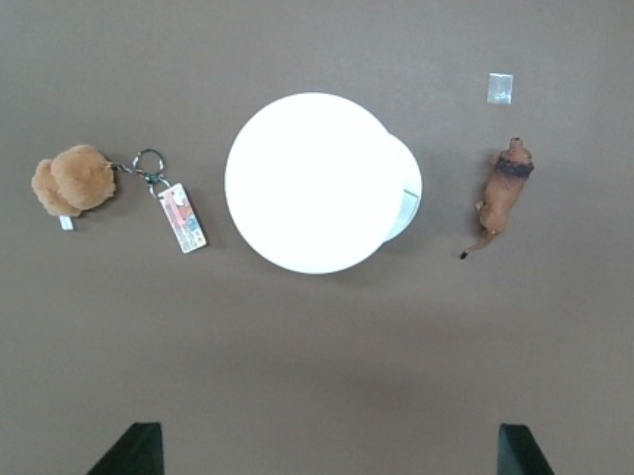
[request] what is distance of pixel [493, 223] to the camera
Measure in metres. Roughly is fine. Digits only.
[reply] 0.53
[request] Pixel [87, 82] — depth (metres)? Roughly is fine. Digits only.
[reply] 0.60
[request] How much distance separates the camera from pixel [625, 392] (metres)? Roughly is fine. Digits only.
[reply] 0.58
[request] 0.27 meters: is pixel [407, 264] farther than that from the camera? True or false?
[reply] true
[request] Let me know the depth of pixel [521, 291]. Measure in metres. Roughly is fine. Digits only.
[reply] 0.58
[request] Tell me the distance from the camera to pixel [534, 154]. Measure in metres. Roughly is fine. Digits only.
[reply] 0.57
[request] If you measured straight from pixel [87, 82] to pixel [534, 154] with a ruler, what would you get (metres)? Roughly is fine. Digits only.
[reply] 0.47
[request] So how far away from us is pixel [430, 339] in this picture (metres)? Roughly is fine. Digits only.
[reply] 0.60
